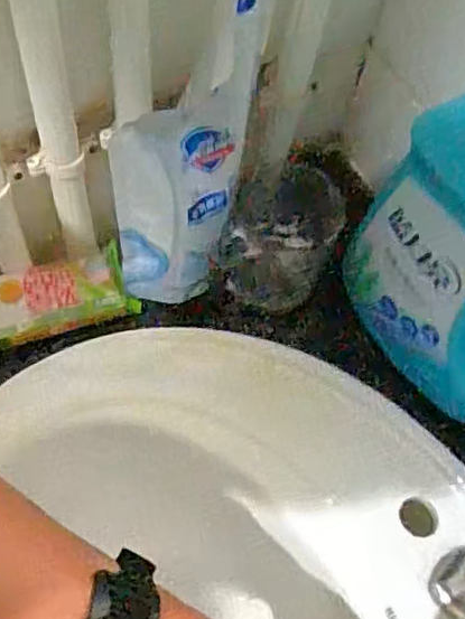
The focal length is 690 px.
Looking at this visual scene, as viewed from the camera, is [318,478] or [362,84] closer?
[318,478]

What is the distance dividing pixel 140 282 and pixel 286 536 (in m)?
0.217

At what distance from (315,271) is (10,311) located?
0.757ft

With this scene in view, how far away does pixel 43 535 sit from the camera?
31.6 cm

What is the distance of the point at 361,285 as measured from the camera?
0.522m

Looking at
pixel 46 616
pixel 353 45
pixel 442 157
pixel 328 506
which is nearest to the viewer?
pixel 46 616

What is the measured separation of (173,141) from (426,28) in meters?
0.267

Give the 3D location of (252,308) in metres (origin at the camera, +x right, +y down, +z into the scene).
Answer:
(0.015, -0.001, 0.534)

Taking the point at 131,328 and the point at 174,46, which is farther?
the point at 131,328

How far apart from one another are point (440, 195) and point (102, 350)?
0.854 ft

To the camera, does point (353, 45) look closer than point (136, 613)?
No

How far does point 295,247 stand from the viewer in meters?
0.522

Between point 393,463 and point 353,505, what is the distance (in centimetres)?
4.3

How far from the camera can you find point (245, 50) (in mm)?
411

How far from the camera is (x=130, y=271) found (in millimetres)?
518

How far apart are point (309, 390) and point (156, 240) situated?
15.9 centimetres

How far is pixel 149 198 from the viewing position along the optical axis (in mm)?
459

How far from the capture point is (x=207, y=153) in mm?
450

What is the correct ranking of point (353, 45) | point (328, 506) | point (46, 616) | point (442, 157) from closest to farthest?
point (46, 616), point (442, 157), point (328, 506), point (353, 45)

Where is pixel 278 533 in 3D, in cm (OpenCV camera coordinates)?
(3.3, 16.1, 49.1)

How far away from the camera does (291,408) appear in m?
0.517

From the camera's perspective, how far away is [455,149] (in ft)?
1.369

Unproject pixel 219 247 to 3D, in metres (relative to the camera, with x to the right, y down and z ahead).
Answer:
(-0.010, -0.045, 0.509)
